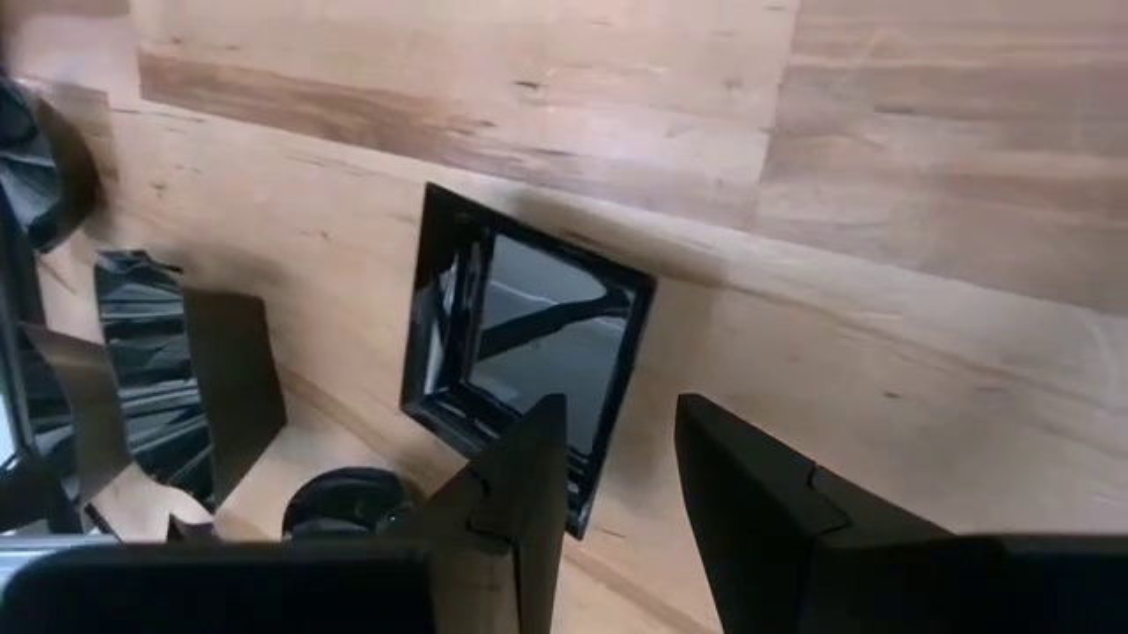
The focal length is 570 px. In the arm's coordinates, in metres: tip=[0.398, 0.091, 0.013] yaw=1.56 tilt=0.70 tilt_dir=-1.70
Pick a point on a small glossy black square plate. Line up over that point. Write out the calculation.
Small glossy black square plate: pixel (526, 363)
Going straight down, the gripper lands at: (673, 389)
Gap right in the picture ≈ -0.035 m
Gap up in the picture ≈ 0.000 m
Picture right, in the arm's axes = (cos(yaw), sin(yaw)) = (cos(1.56), sin(1.56)) = (0.011, 1.000)
Picture up, in the arm's axes = (-sin(yaw), cos(yaw)) = (-1.000, 0.011)
Move = gap right · picture right + gap up · picture up = -0.035 · (0.011, 1.000) + 0.000 · (-1.000, 0.011) = (0.000, -0.035) m
New position = tip + move = (0.398, 0.091) + (0.000, -0.035) = (0.398, 0.056) m
Distance to move = √(0.000² + (-0.035)²) = 0.035 m
Lined up before the move (within 0.02 m)? 0.035 ≥ 0.02, so no
